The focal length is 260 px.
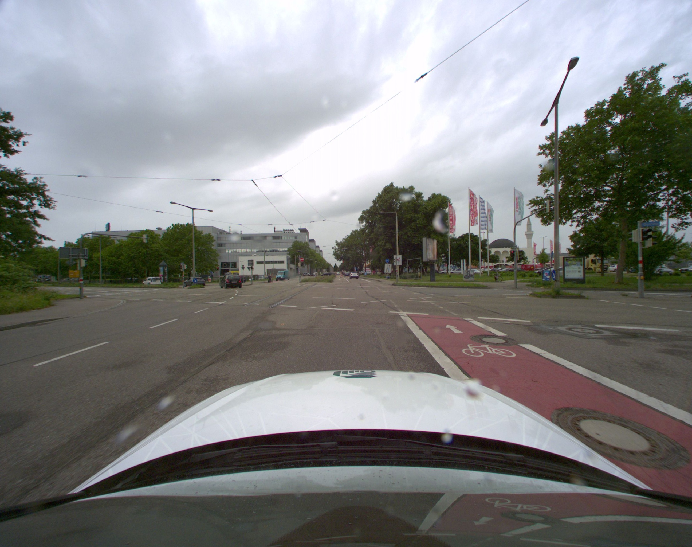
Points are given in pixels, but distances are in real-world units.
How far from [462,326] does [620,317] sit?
5195 millimetres

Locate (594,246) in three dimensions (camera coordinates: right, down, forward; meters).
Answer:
(28.87, -2.98, 30.62)

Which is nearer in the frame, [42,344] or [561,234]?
[42,344]

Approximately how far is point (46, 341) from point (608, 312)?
1653cm

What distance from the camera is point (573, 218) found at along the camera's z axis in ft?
74.5

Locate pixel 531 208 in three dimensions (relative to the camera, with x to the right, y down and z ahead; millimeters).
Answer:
(15744, -5448, 22503)

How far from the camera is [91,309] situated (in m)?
13.3

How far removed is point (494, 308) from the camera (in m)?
10.2

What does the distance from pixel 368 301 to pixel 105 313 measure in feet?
40.3

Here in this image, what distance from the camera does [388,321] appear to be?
789cm

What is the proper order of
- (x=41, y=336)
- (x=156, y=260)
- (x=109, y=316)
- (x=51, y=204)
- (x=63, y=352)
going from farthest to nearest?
(x=156, y=260) > (x=51, y=204) > (x=109, y=316) > (x=41, y=336) > (x=63, y=352)

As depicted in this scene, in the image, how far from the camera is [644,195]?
1915 centimetres

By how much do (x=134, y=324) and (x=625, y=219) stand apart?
95.0 feet

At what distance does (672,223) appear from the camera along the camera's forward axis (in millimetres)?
18944

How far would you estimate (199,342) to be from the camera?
6018mm

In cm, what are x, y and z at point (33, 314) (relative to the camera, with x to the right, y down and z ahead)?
(-1401, 186, 1142)

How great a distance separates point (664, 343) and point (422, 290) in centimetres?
1491

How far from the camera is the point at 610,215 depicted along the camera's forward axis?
20776mm

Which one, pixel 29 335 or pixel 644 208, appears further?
pixel 644 208

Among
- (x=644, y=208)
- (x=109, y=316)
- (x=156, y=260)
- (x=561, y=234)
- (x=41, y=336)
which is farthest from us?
(x=156, y=260)

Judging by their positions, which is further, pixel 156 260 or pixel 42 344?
pixel 156 260

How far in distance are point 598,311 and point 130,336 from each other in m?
14.4

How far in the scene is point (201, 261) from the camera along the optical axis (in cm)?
6921
